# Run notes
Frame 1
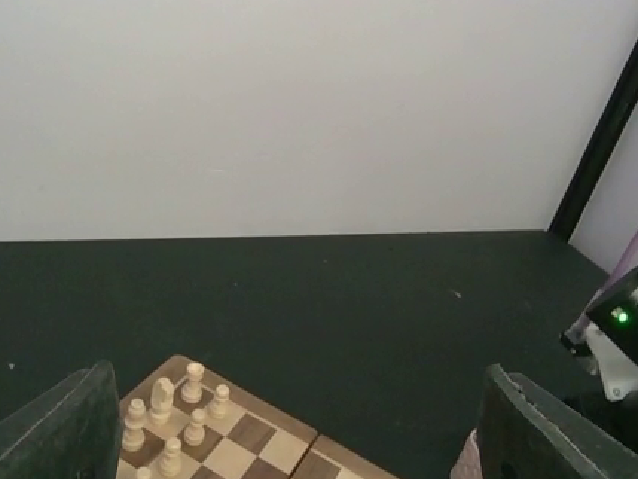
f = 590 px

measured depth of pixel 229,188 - 74.2 cm
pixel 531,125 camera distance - 89.4 cm
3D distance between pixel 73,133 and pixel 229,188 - 20.2 cm
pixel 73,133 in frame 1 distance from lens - 62.5 cm
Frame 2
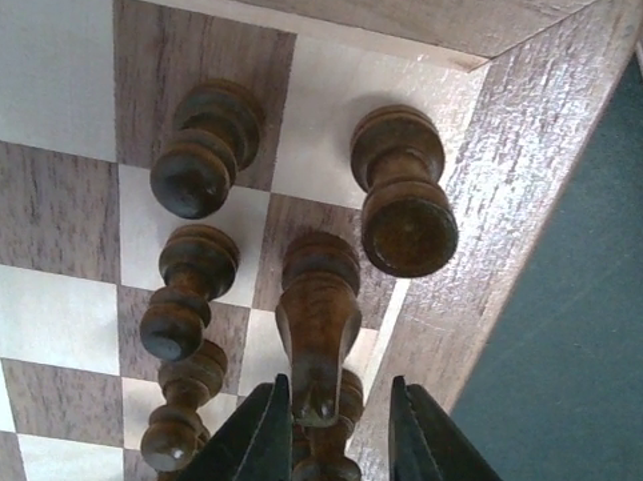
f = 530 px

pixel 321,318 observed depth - 9.1 cm
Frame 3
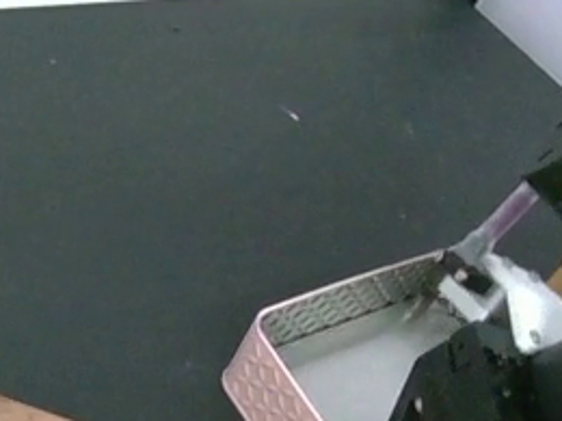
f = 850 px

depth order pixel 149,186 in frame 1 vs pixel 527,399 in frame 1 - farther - pixel 149,186 in frame 1
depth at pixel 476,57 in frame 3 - 81.5 cm
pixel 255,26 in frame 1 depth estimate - 63.9 cm
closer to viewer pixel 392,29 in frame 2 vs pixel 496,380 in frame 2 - pixel 392,29 in frame 2
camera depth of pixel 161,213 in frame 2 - 10.6 cm
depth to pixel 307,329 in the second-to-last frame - 8.9 cm
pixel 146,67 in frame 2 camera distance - 8.9 cm
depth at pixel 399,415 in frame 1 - 55.7 cm
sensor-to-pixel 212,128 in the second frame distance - 8.3 cm
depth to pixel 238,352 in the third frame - 42.5 cm
